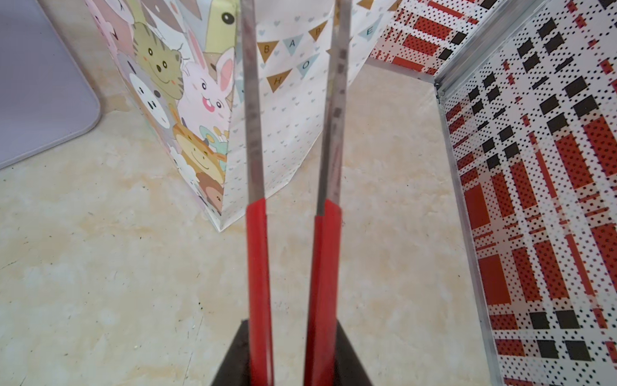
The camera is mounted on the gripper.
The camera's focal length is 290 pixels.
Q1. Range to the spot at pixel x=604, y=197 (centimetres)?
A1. 35.2 cm

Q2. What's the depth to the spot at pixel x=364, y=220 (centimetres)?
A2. 40.2 cm

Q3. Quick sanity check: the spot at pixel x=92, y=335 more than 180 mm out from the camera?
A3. yes

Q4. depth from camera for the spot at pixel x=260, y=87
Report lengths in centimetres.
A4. 15.7 cm

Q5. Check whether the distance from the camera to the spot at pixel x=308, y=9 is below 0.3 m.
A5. yes

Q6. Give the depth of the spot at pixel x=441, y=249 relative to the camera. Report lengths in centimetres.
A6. 42.4 cm

